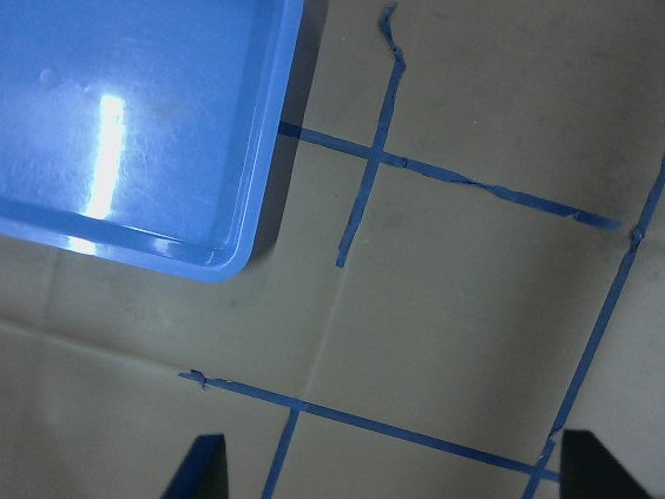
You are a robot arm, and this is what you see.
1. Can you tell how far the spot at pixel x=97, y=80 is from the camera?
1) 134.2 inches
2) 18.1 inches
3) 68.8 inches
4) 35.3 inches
2) 18.1 inches
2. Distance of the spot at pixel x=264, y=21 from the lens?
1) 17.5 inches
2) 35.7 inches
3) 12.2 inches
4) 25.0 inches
1) 17.5 inches
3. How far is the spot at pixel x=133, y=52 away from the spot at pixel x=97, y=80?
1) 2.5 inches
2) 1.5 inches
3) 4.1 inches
2) 1.5 inches
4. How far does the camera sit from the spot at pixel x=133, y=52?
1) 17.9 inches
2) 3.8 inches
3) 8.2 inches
1) 17.9 inches
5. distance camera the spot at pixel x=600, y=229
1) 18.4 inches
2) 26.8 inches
1) 18.4 inches
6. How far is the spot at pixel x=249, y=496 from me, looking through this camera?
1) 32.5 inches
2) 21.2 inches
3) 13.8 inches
2) 21.2 inches
